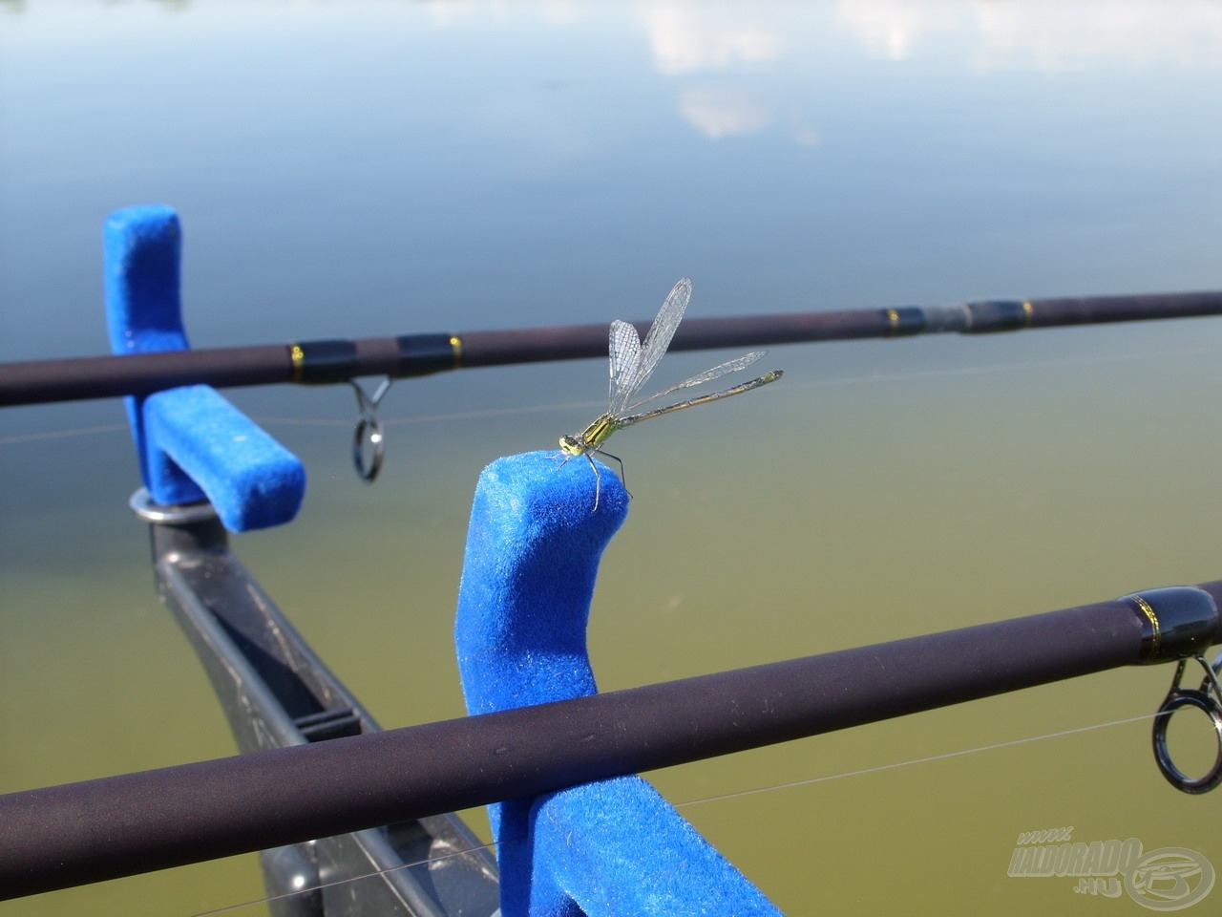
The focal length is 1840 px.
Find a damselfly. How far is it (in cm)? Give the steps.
Position in the image: (641, 371)
Endpoints: (565, 454), (765, 351)
Apparent span = √((765 − 565)² + (454 − 351)²) = 225 px
Actual span ≈ 3.3 cm
Distance = focal length × actual span ÷ apparent span = 1840 × 3.3 ÷ 225 = 27.0 cm
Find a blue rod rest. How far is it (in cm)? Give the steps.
Position in the image: (192, 414)
Endpoints: (112, 215), (248, 528)
Apparent span = √((248 − 112)² + (528 − 215)²) = 341 px
Actual span ≈ 7.7 cm
Distance = focal length × actual span ÷ apparent span = 1840 × 7.7 ÷ 341 = 41.5 cm
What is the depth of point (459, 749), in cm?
23.1
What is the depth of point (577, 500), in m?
0.243
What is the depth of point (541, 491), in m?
0.240
